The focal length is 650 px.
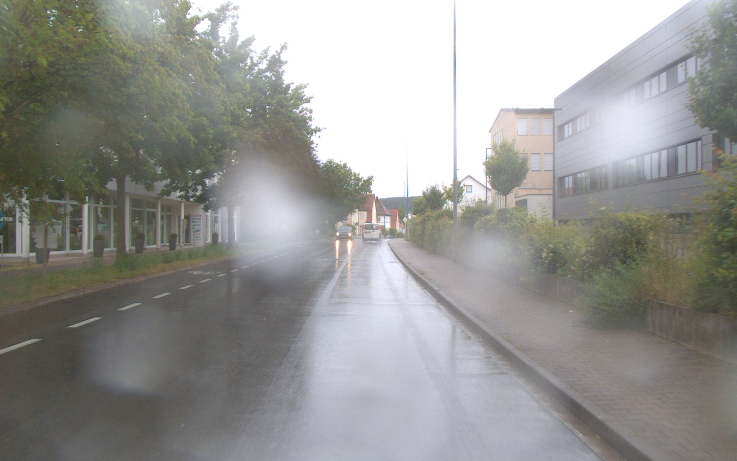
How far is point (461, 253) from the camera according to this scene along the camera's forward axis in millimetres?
24830

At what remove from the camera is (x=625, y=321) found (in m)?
9.24

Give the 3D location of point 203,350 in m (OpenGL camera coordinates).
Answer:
(-1.98, -1.38, -7.85)

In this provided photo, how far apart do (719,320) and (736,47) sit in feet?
19.7

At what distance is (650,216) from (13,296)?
10.9 meters

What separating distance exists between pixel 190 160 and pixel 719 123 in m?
15.8

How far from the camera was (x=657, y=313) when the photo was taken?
8492mm

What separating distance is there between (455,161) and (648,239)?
16199 millimetres

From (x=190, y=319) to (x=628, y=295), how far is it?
6615mm

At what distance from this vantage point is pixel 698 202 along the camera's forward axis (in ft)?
25.5

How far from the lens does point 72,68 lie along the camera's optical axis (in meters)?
9.88

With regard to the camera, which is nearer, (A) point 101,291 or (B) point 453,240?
(A) point 101,291

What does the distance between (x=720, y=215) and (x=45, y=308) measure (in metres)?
10.7

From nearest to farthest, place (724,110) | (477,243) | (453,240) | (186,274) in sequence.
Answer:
(724,110) < (186,274) < (477,243) < (453,240)

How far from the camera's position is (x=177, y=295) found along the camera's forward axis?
14330mm

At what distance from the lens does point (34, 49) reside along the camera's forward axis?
9167 millimetres

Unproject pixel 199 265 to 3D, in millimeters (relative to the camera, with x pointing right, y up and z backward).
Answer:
(-5989, -1192, -23150)

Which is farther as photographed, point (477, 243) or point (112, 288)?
point (477, 243)

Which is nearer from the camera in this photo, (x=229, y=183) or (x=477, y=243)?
(x=477, y=243)

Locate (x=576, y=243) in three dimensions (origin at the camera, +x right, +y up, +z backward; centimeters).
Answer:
(359, -21, -1122)

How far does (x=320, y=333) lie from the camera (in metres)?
9.42

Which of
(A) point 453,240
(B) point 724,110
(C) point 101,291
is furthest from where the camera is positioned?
(A) point 453,240

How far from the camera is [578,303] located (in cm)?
960
